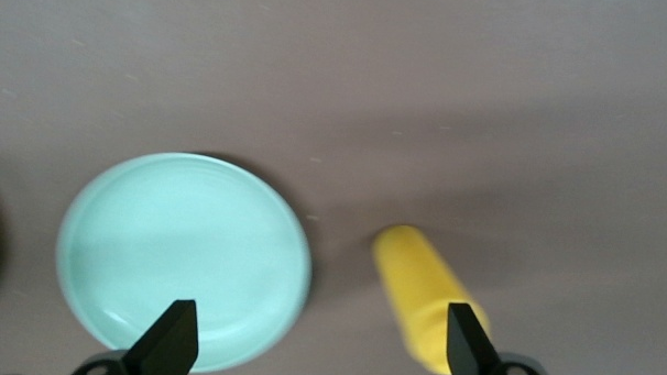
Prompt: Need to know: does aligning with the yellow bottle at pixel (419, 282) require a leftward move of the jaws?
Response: no

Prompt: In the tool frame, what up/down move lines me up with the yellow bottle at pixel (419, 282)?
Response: 0.040 meters down

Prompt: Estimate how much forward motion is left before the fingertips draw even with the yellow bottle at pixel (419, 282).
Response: 0.123 meters

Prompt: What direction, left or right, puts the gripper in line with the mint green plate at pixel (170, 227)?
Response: left

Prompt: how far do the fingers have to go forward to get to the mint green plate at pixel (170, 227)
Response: 0.202 meters

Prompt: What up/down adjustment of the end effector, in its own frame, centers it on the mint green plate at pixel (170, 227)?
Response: 0.024 meters down

